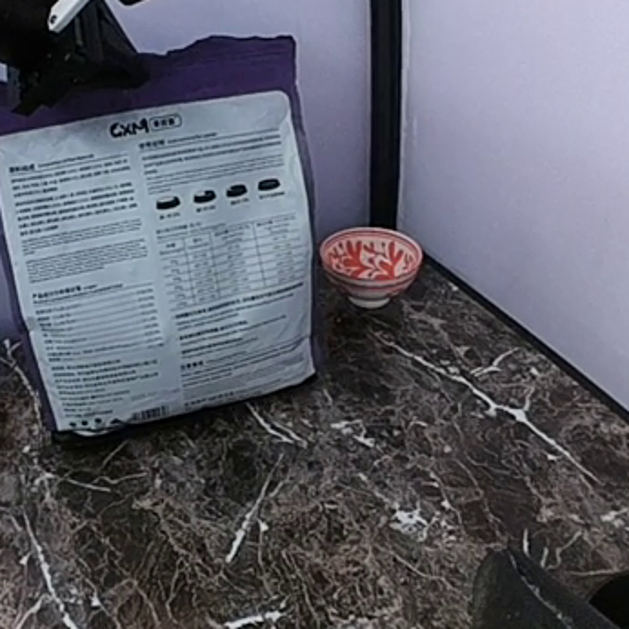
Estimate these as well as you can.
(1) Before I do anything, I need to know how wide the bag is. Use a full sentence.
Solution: The bag has a width of 9.6 inches.
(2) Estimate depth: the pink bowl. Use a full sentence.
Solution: The camera's distance to the pink bowl comes out to 28.1 inches.
